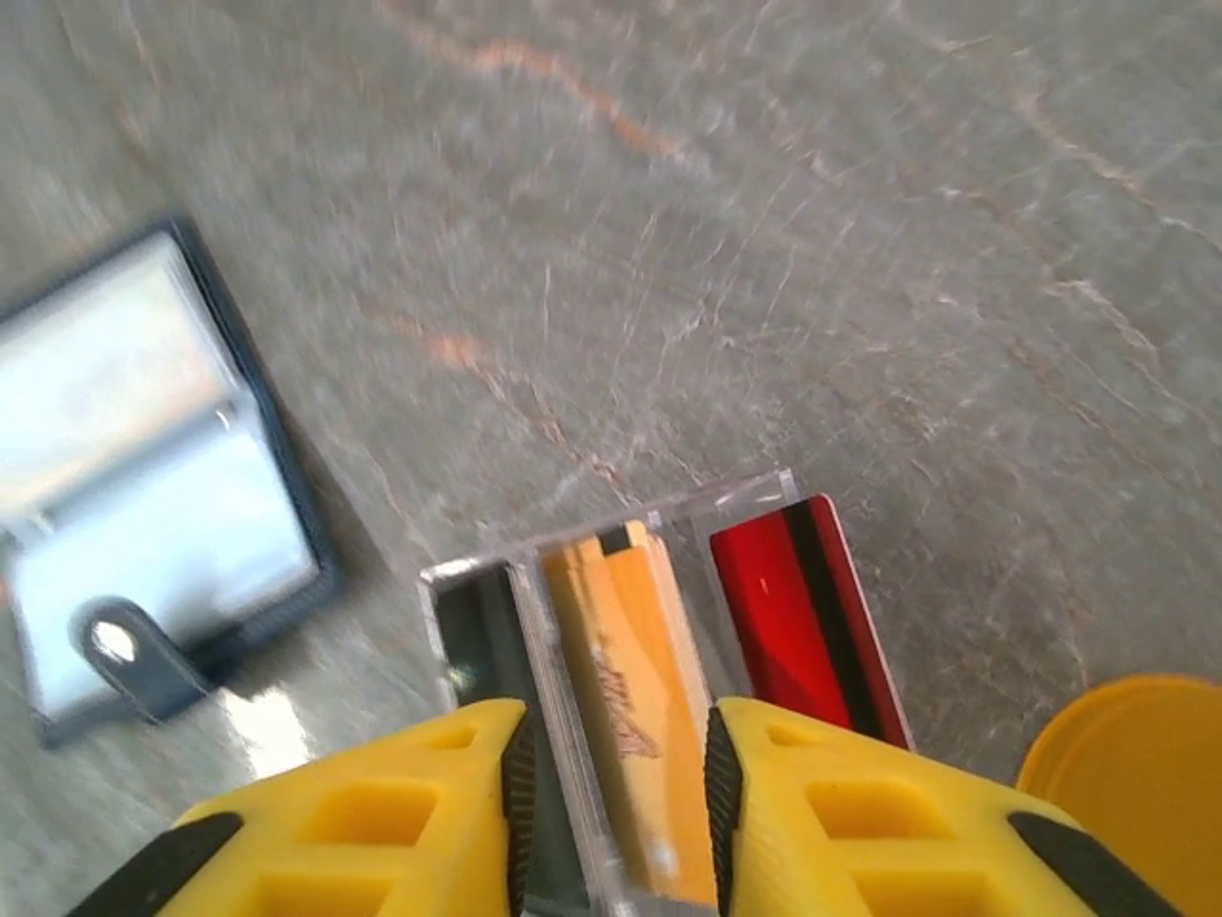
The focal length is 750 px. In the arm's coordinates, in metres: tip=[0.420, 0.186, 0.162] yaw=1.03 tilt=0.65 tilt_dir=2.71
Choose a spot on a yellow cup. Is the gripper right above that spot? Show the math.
Yellow cup: at (1127, 759)
Going straight down, the gripper lands at: (650, 667)
Gap right in the picture ≈ 0.116 m
Gap up in the picture ≈ -0.022 m
Picture right, in the arm's axes = (cos(yaw), sin(yaw)) = (cos(1.03), sin(1.03)) = (0.515, 0.857)
Picture up, in the arm's axes = (-sin(yaw), cos(yaw)) = (-0.857, 0.515)
Move = gap right · picture right + gap up · picture up = 0.116 · (0.515, 0.857) + (-0.022) · (-0.857, 0.515) = (0.079, 0.088) m
Goal = tip + move = (0.420, 0.186) + (0.079, 0.088) = (0.499, 0.274) m
Length of the move = √(0.079² + 0.088²) = 0.118 m
Lined up (within 0.02 m)? 0.118 ≥ 0.02, so no
